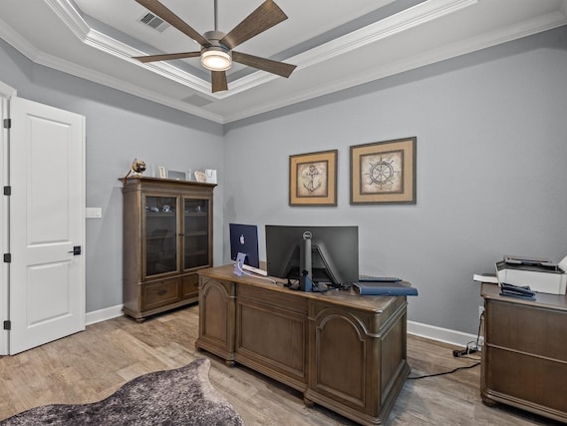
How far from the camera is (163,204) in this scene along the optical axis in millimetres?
3666

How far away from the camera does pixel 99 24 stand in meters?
2.81

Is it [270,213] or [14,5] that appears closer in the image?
[14,5]

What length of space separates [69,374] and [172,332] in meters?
0.99

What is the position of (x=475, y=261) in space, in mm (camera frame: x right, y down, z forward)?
(1834, 468, 2813)

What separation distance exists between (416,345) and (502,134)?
7.10 feet

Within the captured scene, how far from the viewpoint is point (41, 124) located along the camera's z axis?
2724 mm

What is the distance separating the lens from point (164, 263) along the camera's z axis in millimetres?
3650

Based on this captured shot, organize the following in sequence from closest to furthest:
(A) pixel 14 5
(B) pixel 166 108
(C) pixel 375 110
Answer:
(A) pixel 14 5 < (C) pixel 375 110 < (B) pixel 166 108

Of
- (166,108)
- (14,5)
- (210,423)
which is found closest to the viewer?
(210,423)

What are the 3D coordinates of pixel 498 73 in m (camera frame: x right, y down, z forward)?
(1.97, -1.28, 2.71)

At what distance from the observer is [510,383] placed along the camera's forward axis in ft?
6.37

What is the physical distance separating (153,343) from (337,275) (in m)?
2.08

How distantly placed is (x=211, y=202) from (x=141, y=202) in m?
1.12

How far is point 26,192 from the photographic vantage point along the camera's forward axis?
262 cm

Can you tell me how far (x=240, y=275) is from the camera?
2.42m

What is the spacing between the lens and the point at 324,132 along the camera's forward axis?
12.4ft

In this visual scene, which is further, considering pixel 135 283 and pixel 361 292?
pixel 135 283

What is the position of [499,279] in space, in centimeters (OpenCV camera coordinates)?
(160, 50, 219)

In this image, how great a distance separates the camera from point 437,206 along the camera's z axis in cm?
299

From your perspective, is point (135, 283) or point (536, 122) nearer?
point (536, 122)

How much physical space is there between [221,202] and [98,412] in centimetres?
343

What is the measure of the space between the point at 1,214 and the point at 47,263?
61cm
